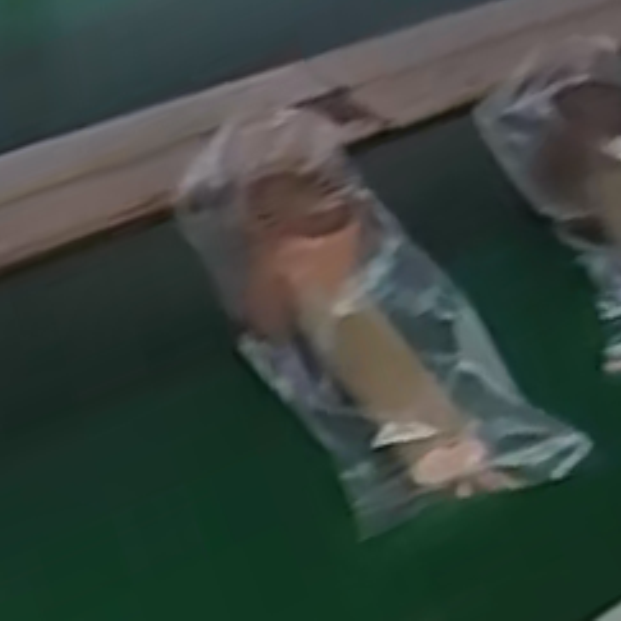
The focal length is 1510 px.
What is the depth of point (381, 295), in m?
0.62
